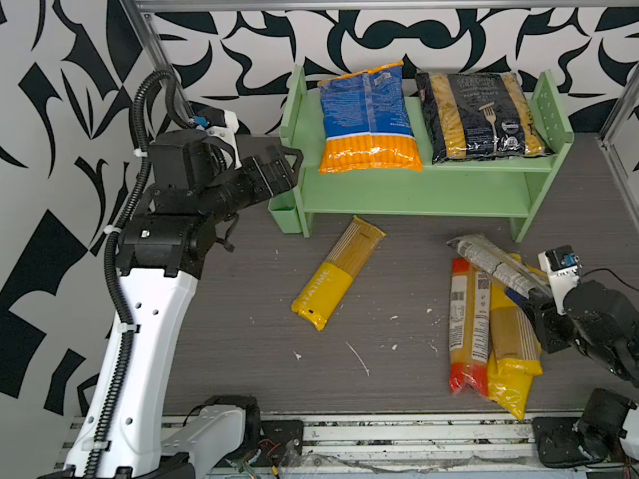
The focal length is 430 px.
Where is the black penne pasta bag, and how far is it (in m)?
(482, 115), 0.801 m
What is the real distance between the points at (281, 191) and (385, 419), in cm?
47.3
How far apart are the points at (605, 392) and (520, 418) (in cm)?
16.7
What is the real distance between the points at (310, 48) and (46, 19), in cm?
51.6
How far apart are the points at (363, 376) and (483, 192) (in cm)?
44.8
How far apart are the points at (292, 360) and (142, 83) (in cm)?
60.7
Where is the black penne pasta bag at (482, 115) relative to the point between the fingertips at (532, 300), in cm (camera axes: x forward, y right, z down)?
8.2, -6.4, -31.9
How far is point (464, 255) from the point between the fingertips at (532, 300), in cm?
16.5
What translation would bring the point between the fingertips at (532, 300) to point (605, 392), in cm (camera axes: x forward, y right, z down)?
-3.5, 10.4, 13.7
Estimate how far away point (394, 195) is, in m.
0.935
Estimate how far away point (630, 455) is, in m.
0.631
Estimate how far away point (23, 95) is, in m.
0.681
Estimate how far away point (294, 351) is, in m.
0.858
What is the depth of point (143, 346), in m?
0.406
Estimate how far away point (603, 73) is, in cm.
112.6
